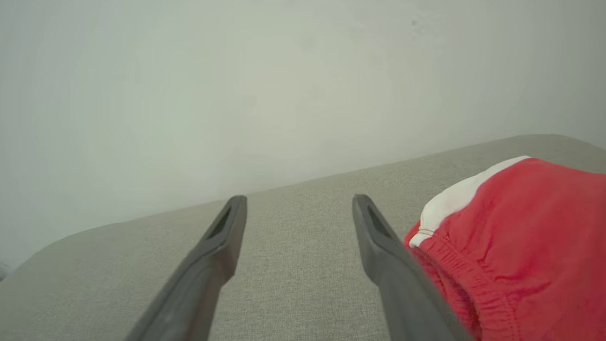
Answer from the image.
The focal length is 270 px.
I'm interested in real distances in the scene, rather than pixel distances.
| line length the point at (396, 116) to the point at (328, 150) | 15.9 cm |
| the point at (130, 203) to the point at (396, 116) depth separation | 13.9 cm |
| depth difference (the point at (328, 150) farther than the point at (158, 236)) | 19.4 cm |
